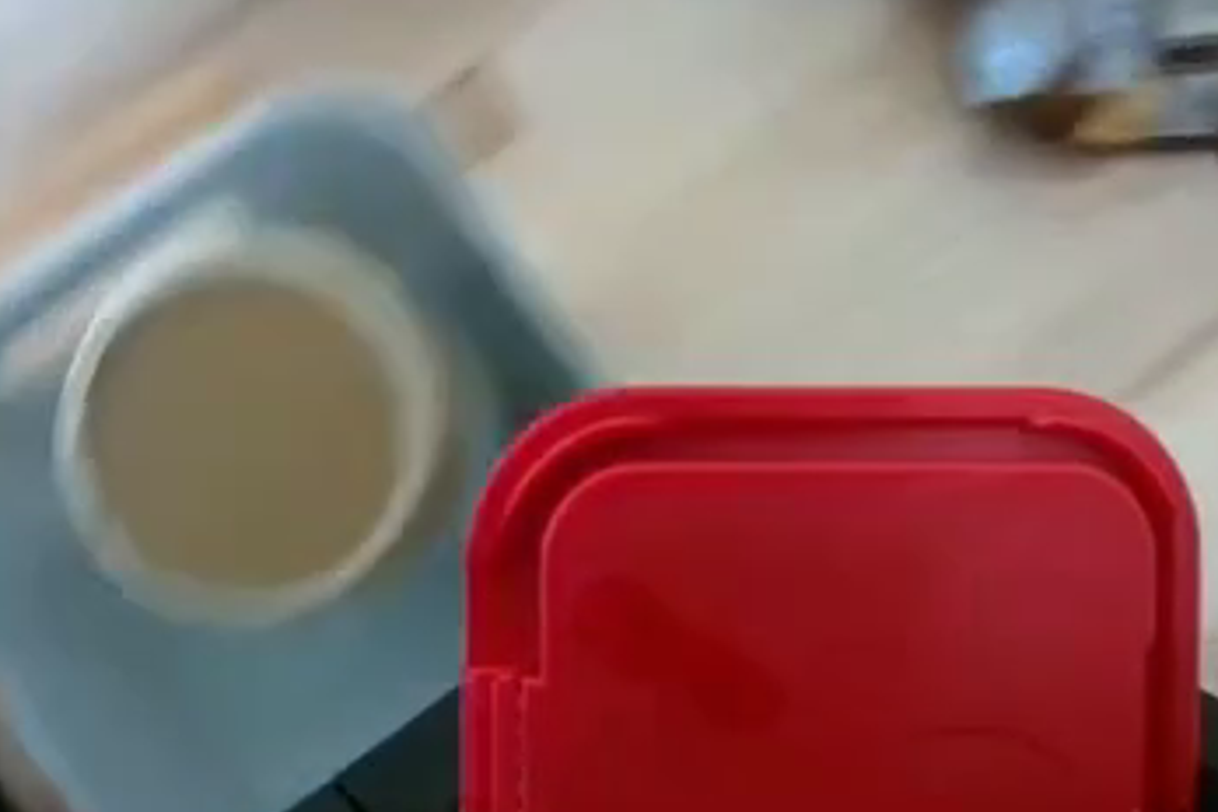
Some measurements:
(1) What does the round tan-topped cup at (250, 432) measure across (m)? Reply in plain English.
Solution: The width across the round tan-topped cup at (250, 432) works out to 0.061m.
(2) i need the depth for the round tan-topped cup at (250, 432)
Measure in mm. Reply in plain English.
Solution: Looking through the camera, the round tan-topped cup at (250, 432) is about 174mm away.
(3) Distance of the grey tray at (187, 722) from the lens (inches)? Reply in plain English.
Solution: In this image, the depth of the grey tray at (187, 722) is roughly 11.0in.
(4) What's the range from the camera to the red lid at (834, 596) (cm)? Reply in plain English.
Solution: The depth of the red lid at (834, 596) is 6.8cm.
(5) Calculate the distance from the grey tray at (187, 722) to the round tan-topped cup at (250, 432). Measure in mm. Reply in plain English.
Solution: The real-world distance between the grey tray at (187, 722) and the round tan-topped cup at (250, 432) is approximately 138mm.
